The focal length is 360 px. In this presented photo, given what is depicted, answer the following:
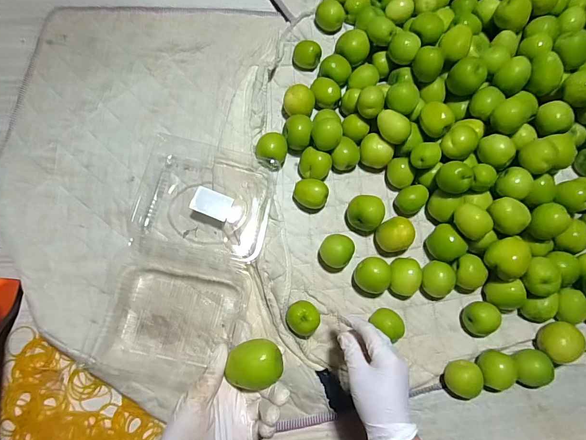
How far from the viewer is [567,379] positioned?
53.2 centimetres

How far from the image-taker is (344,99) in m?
0.619

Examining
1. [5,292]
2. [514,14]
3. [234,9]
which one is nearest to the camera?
[5,292]

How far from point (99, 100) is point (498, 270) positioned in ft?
2.332

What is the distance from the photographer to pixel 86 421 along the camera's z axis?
50.8 centimetres

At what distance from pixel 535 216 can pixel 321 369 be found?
401mm

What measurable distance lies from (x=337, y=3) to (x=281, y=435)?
2.428 feet

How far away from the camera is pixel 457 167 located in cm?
53.0

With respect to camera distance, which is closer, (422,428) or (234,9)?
(422,428)

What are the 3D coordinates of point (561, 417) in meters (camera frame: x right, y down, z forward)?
(0.382, 0.281, 0.508)

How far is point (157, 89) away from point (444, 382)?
26.54 inches

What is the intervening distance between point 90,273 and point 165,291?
4.53 inches

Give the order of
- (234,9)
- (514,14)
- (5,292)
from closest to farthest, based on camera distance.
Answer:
(5,292) → (514,14) → (234,9)

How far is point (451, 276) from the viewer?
0.536 metres

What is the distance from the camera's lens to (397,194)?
0.601 meters

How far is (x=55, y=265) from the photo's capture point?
53.6 centimetres

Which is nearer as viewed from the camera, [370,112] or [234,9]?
[370,112]

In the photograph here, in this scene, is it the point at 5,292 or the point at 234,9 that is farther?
the point at 234,9

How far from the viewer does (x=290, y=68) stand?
2.201 ft

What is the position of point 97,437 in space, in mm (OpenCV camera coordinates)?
(-280, 311, 506)

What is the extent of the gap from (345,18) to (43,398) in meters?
0.811

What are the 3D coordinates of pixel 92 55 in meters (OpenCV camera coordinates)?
(-0.370, -0.304, 0.655)

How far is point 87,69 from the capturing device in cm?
64.5
